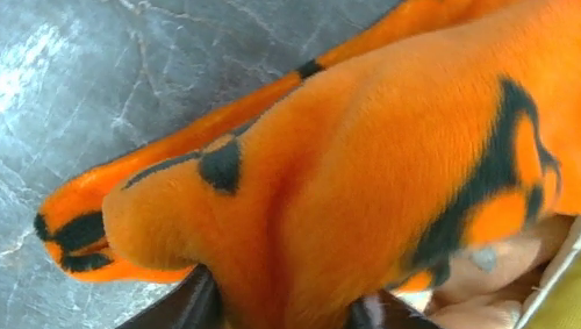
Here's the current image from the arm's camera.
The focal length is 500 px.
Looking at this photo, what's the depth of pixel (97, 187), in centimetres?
Roughly 20.8 centimetres from the viewpoint.
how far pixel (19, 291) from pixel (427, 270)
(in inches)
Roughly 7.2 inches.
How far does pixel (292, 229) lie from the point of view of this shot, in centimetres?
It's 12.3 centimetres away.
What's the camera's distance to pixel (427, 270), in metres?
Depth: 0.125 metres.
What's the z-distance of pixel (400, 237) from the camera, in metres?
Close to 0.116 metres.
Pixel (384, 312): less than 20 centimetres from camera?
Yes
